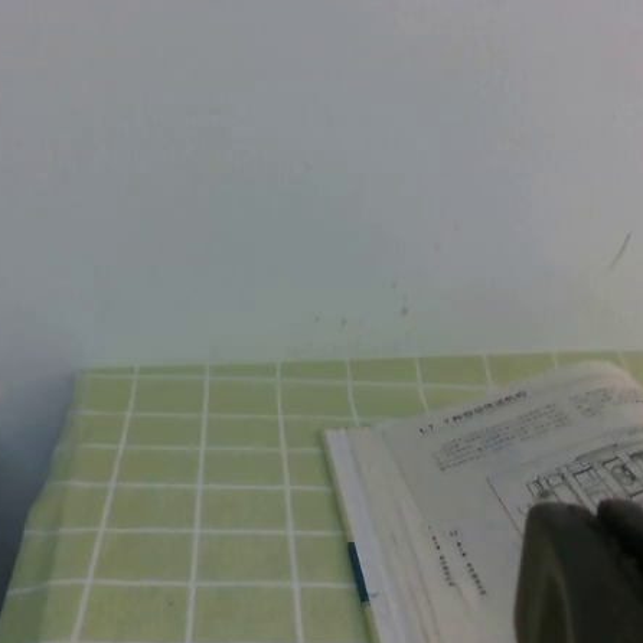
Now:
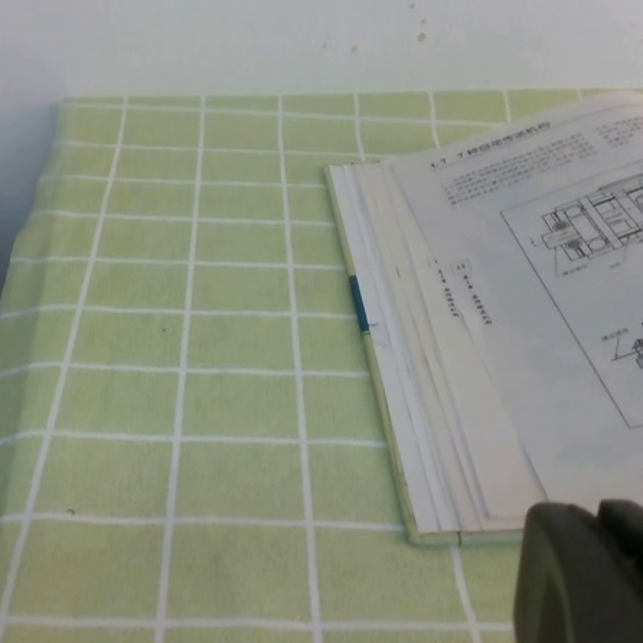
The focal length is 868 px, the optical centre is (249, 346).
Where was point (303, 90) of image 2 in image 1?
[299, 357]
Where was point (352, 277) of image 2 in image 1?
[350, 544]
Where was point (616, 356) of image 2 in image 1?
hidden
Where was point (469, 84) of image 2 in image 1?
[451, 350]
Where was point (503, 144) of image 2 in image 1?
[485, 412]
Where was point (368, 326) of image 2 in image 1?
[368, 596]
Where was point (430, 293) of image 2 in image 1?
[425, 561]
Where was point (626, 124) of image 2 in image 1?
[597, 394]
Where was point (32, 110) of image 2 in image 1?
[50, 379]
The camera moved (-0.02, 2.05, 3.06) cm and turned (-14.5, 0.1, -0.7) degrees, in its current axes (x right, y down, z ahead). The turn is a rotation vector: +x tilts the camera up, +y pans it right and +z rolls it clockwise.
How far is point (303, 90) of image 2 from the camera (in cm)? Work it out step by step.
Match in image 1: (299, 357)
Lens distortion: small
Without the rotation = (299, 357) rotated by (14.5, -0.1, 0.7) degrees = (300, 134)
Parallax in y = 134 - 90 = 44 px
Pixels from centre = 134 - 346 = -212 px
Depth = (focal length * move down - pixels from centre * move ahead) / parallax = (868 * 2.05 - (-212) * 3.06) / 44 = (1779.4 - (-648.72)) / 44 = 2428.12 / 44 = 55.2 cm
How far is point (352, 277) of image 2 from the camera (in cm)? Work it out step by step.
Match in image 1: (350, 544)
Lens distortion: small
Without the rotation = (350, 544) rotated by (14.5, -0.1, 0.7) degrees = (345, 322)
Parallax in y = 322 - 277 = 45 px
Pixels from centre = 322 - 346 = -24 px
Depth = (focal length * move down - pixels from centre * move ahead) / parallax = (868 * 2.05 - (-24) * 3.06) / 45 = (1779.4 - (-73.44)) / 45 = 1852.84 / 45 = 41.2 cm
